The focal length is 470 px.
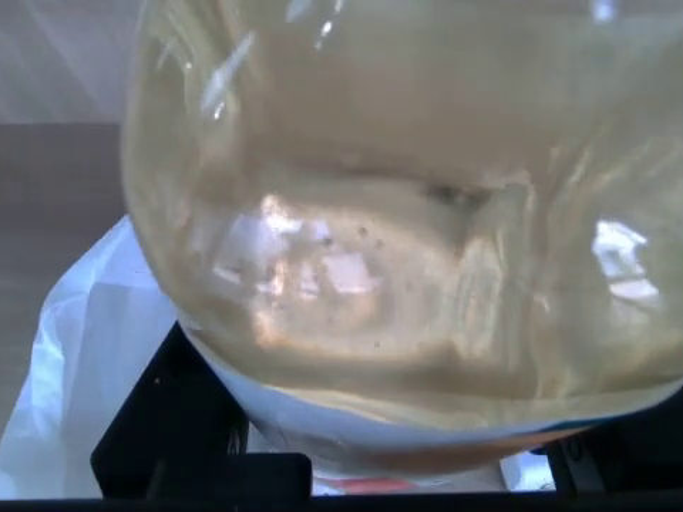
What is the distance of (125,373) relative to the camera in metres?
0.365

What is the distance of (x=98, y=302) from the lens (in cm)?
35.4

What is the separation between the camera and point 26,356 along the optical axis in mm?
410

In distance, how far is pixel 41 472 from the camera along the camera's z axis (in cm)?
31.9
